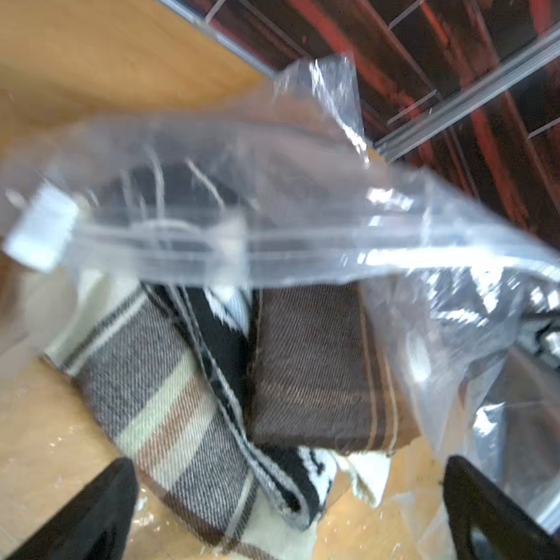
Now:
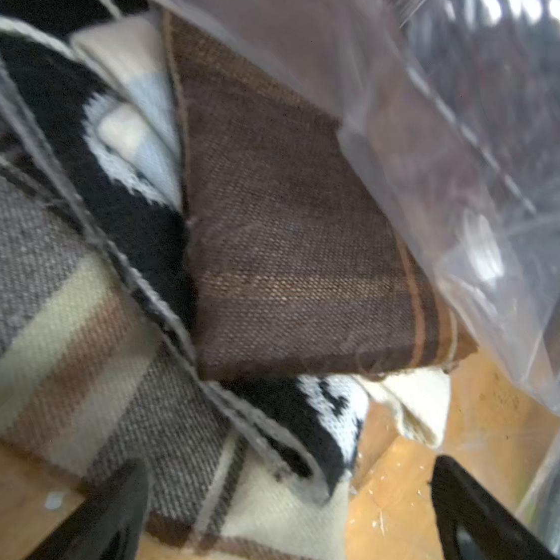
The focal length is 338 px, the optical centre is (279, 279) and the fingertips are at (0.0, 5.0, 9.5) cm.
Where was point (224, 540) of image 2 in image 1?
[241, 545]
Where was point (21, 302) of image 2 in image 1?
[154, 379]
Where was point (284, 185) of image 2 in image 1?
[307, 331]
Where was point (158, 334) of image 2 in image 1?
[218, 406]
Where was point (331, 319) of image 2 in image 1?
[324, 416]
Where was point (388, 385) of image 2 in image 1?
[350, 460]
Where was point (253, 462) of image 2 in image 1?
[262, 498]
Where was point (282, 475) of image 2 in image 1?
[280, 508]
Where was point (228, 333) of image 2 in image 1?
[269, 417]
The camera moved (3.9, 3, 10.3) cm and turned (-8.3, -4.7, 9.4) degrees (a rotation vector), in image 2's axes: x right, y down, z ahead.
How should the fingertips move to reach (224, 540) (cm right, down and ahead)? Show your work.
Same point in image 1: (241, 545)
Lens distortion: small
With the camera's turn undone = (241, 545) rotated by (8.3, 4.7, -9.4) degrees = (307, 474)
Disparity in x = 307 - 224 = 83 px
Pixels from centre = 307 - 279 = 28 px
Depth = (focal length * move right - pixels from centre * move ahead) / disparity = (338 * 3.9 - 28 * 10.3) / 83 = (1318.2 - 288.4) / 83 = 1029.8 / 83 = 12.4 cm
Right of the camera ~ -2.1 cm
Down from the camera ~ 9.0 cm
From the fingertips = (right, down, depth) - fingertips = (-2.1, 9.0, 12.4) - (0.0, 5.0, 9.5) = (-2.1, 4.0, 2.9) cm
Between the fingers? no
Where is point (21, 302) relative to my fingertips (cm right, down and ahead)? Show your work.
Same point in image 1: (154, 379)
Lens distortion: small
With the camera's turn undone = (154, 379) rotated by (8.3, 4.7, -9.4) degrees = (201, 342)
Disparity in x = 201 - 21 = 180 px
Pixels from centre = 201 - 279 = -78 px
Depth = (focal length * move right - pixels from centre * move ahead) / disparity = (338 * 3.9 - (-78) * 10.3) / 180 = (1318.2 - (-803.4)) / 180 = 2121.6 / 180 = 11.8 cm
Right of the camera = (x - centre x) * depth / focal length = (21 - 279) * 11.8 / 338 = -9.0 cm
Down from the camera = (y - centre y) * depth / focal length = (302 - 279) * 11.8 / 338 = 0.8 cm
From the fingertips = (right, down, depth) - fingertips = (-9.0, 0.8, 11.8) - (0.0, 5.0, 9.5) = (-9.0, -4.2, 2.3) cm
Between the fingers? no
